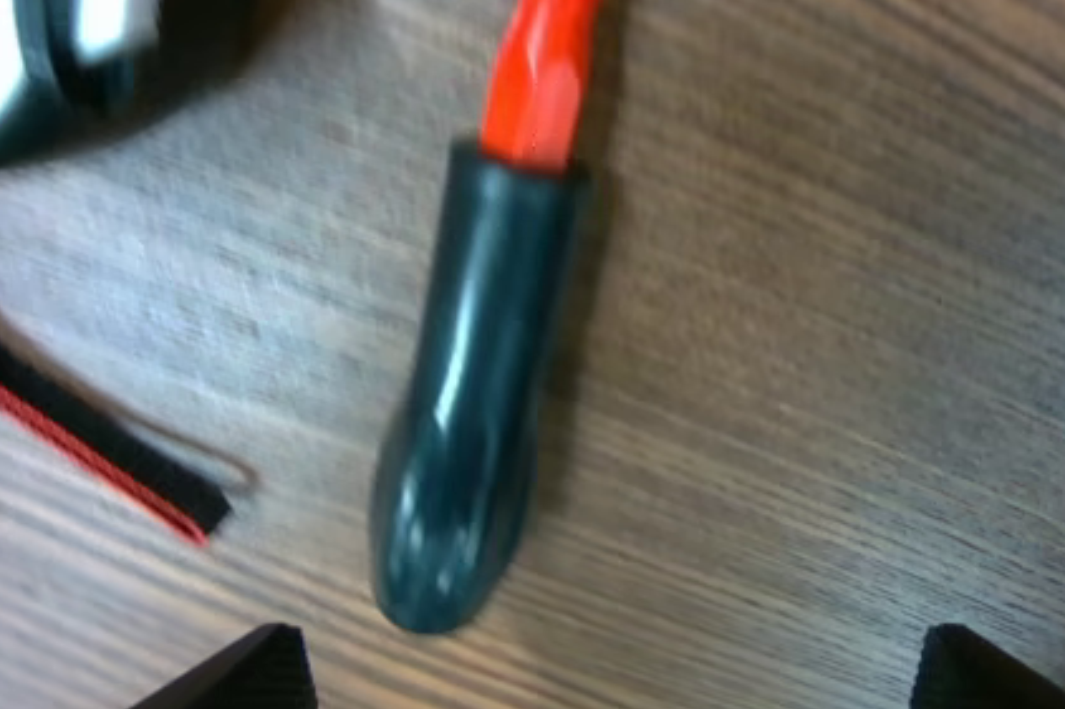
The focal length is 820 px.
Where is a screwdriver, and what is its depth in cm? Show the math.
Pixel: (453, 483)
Opposite edges: (433, 261), (564, 287)
Apparent size = sqrt((564 - 433)^2 + (287 - 261)^2) = 134 px
True size ≈ 1.7 cm
Distance = focal length * true size / apparent size = 820 * 1.7 / 134 = 10.4 cm
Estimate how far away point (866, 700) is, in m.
0.15
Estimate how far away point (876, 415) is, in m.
0.12
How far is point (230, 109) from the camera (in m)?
0.11
